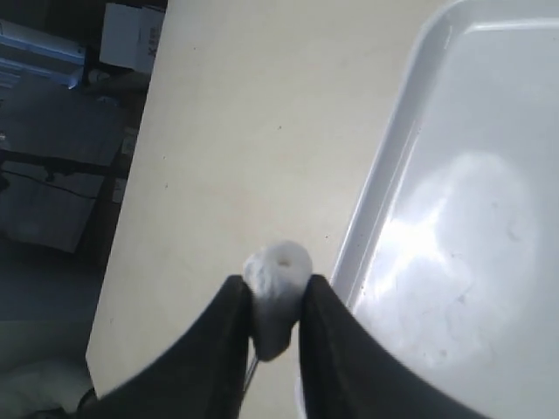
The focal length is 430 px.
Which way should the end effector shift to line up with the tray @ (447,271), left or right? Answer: Right.
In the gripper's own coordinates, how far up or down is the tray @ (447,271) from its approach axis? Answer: Down: 3.6 cm.
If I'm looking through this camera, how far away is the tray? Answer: 20.6 cm.
